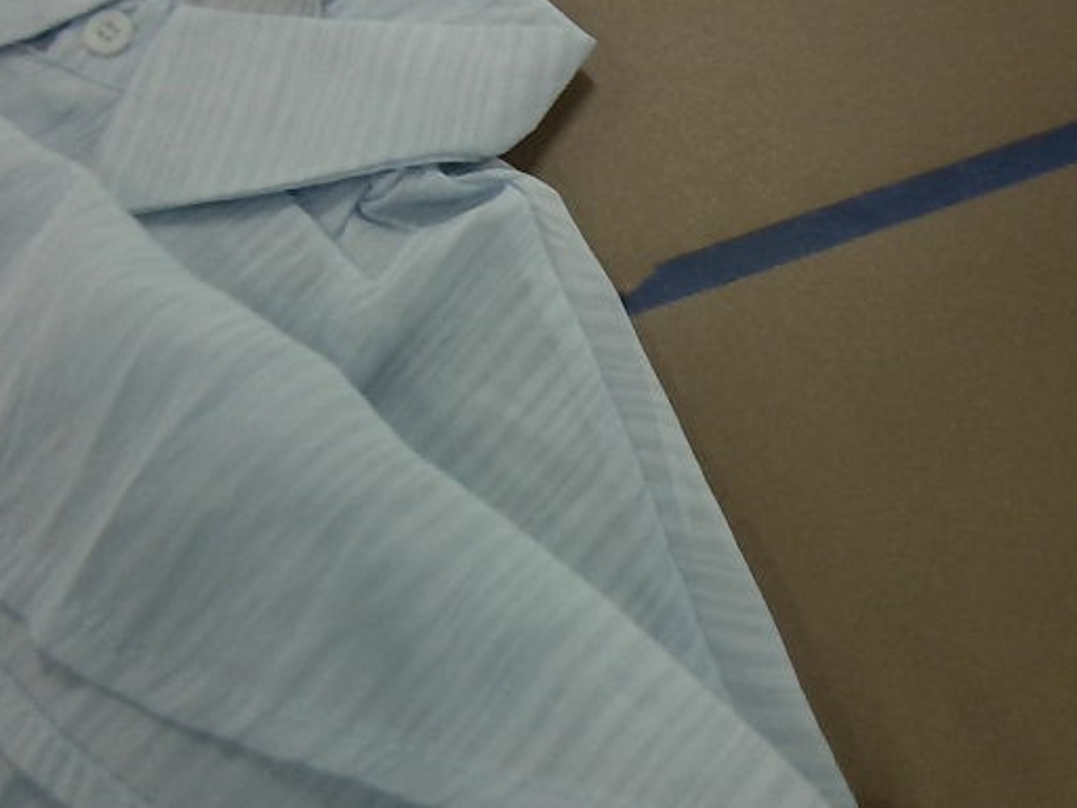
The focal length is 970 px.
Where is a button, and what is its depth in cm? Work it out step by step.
Pixel: (110, 28)
Endpoints: (90, 50), (126, 14)
Apparent span = √((126 − 90)² + (50 − 14)²) = 51 px
Physical span ≈ 1.3 cm
Distance from the camera = focal length × physical span / apparent span = 970 × 1.3 / 51 = 24.7 cm
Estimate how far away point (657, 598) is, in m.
0.172
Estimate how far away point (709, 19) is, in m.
0.237
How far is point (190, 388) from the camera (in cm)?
17.2
